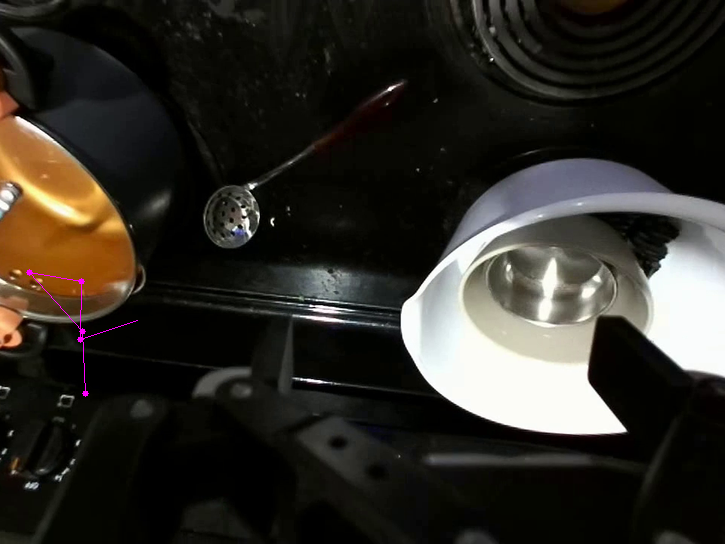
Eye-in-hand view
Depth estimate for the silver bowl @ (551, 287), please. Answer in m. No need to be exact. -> 0.57
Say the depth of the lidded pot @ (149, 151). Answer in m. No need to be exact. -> 0.46
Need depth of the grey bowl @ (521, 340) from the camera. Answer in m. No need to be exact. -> 0.57
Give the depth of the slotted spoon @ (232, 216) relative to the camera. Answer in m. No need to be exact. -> 0.56
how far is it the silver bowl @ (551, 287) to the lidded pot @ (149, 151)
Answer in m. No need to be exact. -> 0.40
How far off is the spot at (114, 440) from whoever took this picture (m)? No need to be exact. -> 0.10
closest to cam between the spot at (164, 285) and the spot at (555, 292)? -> spot at (555, 292)
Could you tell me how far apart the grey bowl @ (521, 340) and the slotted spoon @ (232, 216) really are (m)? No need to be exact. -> 0.32
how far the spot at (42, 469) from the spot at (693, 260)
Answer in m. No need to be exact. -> 0.61
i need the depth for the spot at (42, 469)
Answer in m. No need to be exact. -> 0.50
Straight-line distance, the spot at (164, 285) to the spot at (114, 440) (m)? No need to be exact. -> 0.62
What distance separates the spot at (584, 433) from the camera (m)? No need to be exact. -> 0.52
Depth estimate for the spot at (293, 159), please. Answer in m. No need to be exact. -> 0.53
